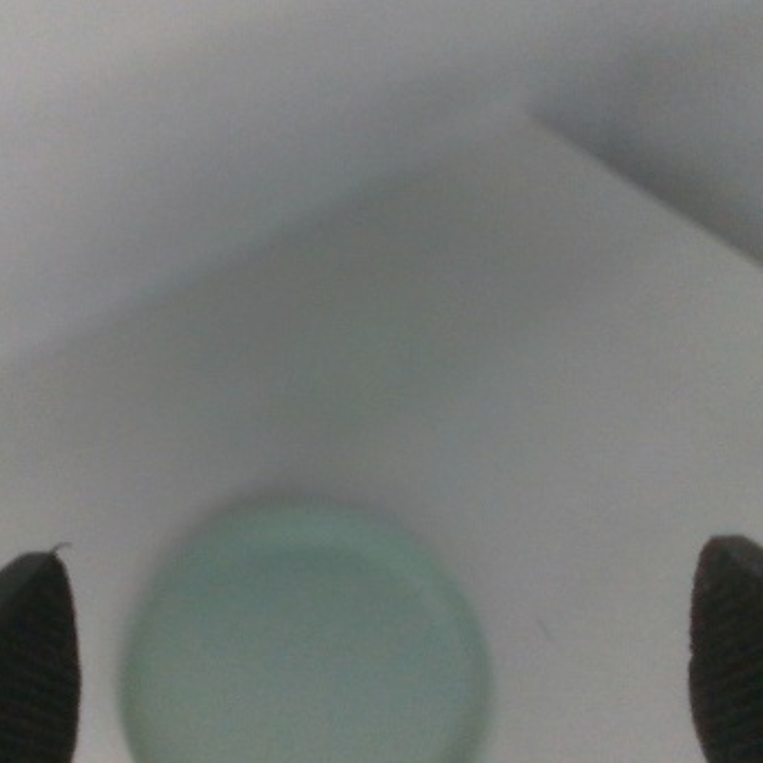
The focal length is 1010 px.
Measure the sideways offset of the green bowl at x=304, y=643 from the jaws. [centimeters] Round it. Measured sideways from the fingers, the position of the green bowl at x=304, y=643 is 3 cm left.
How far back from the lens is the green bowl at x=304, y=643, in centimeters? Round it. The distance between the lens and the green bowl at x=304, y=643 is 54 cm.
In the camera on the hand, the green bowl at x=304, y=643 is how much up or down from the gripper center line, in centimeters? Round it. From the hand camera's perspective, the green bowl at x=304, y=643 is offset from the gripper centerline by 27 cm down.
